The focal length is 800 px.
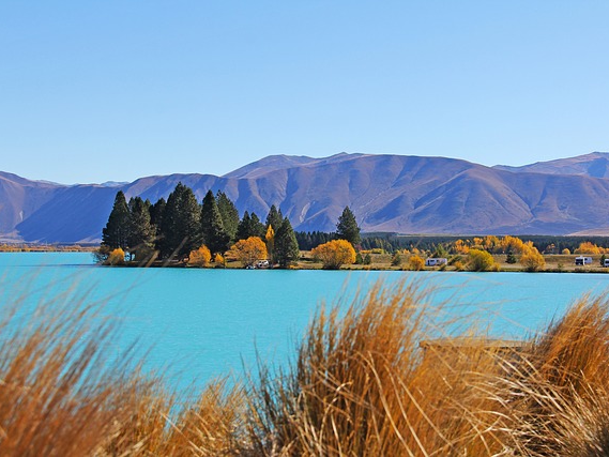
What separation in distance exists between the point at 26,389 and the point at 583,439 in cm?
288

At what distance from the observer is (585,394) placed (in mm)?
4772

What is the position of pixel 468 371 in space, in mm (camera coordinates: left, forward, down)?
(-699, 3403, 613)

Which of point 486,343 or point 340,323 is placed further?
point 486,343

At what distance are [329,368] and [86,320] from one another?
0.98 m

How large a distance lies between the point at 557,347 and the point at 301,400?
2.08 m

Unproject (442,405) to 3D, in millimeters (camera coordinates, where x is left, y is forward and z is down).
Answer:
(-573, 3311, 733)

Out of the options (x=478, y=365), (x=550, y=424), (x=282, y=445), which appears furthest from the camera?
(x=550, y=424)

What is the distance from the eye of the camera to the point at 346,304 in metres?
3.73

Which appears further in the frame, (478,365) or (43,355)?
(478,365)

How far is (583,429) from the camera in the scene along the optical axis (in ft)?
13.5

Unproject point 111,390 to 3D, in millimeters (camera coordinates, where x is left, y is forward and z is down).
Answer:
(672, 2796, 564)

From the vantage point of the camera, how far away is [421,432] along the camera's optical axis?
10.3 feet

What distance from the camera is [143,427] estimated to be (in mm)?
3836

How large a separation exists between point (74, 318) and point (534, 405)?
9.62 feet

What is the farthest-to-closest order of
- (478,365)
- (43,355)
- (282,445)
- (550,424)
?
(550,424)
(478,365)
(282,445)
(43,355)

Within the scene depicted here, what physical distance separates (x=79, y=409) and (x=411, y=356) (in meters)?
1.40

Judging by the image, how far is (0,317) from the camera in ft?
9.57

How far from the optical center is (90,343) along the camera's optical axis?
8.84 ft

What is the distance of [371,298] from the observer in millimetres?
3323

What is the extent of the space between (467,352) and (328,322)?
100 cm

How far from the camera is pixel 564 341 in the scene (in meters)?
4.77
